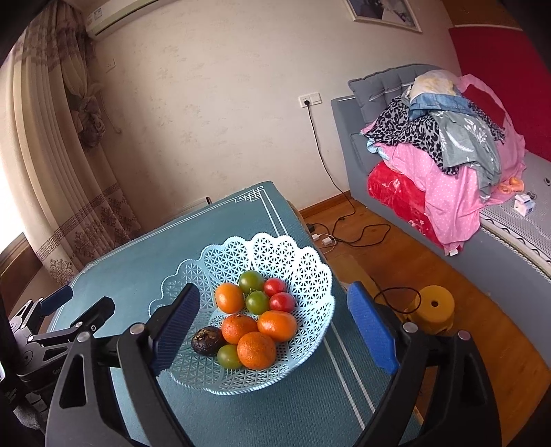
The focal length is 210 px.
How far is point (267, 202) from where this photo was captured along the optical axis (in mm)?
491

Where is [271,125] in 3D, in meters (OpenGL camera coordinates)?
(-0.015, 0.727, -1.395)

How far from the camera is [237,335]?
190mm

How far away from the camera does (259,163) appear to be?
1498 mm

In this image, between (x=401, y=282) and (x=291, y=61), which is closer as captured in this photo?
(x=401, y=282)

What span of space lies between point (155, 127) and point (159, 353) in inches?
60.83

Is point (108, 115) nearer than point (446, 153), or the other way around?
point (446, 153)

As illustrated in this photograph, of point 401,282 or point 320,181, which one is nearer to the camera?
point 401,282

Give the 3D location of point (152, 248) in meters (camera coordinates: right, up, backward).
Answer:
(-0.322, -0.056, -0.497)

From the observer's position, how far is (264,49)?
1110mm

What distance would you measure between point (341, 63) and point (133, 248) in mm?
1828

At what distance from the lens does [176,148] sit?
1.29m

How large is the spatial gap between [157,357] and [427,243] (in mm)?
1356

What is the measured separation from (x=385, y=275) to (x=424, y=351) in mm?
1167

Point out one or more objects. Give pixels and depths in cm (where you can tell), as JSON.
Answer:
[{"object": "pale blue lattice basket", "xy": [310, 261], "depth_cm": 24.1}, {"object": "dark wrinkled fruit", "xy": [207, 340], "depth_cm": 19.4}, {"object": "wooden floor", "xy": [502, 355]}, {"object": "yellow stool", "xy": [434, 306], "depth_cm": 63.7}, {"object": "grey sofa bed", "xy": [351, 144], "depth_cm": 142.5}, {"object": "teal table mat", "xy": [276, 413]}]

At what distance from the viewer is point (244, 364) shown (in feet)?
0.54

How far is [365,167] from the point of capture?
4.657 feet

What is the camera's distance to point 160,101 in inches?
43.63
